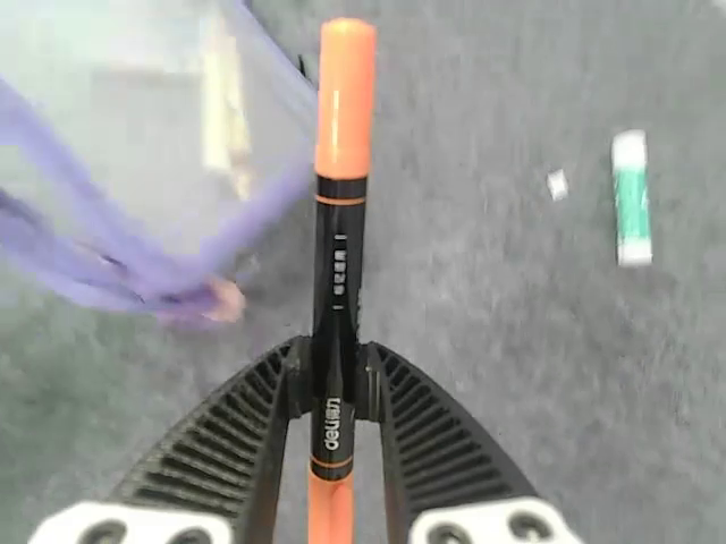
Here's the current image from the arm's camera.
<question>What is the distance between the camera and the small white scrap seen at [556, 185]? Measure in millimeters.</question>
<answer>343 millimeters</answer>
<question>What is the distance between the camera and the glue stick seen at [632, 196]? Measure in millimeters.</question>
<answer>328 millimeters</answer>
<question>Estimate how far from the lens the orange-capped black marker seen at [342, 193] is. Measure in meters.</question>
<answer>0.117 meters</answer>
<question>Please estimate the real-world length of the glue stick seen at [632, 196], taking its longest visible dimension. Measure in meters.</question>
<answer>0.093 meters</answer>
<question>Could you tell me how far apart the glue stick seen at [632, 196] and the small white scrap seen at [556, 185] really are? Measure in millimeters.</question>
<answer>46 millimeters</answer>
